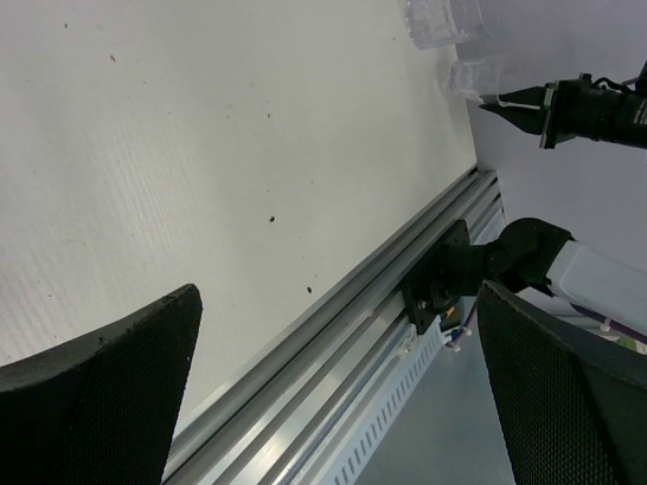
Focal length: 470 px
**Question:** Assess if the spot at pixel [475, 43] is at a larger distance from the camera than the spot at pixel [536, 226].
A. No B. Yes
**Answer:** B.

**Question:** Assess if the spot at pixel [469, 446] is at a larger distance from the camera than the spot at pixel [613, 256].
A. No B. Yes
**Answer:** A.

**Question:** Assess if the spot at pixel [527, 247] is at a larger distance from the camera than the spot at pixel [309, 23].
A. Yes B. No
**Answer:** A.

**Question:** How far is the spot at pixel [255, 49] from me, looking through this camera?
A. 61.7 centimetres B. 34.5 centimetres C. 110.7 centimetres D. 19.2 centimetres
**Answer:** B.

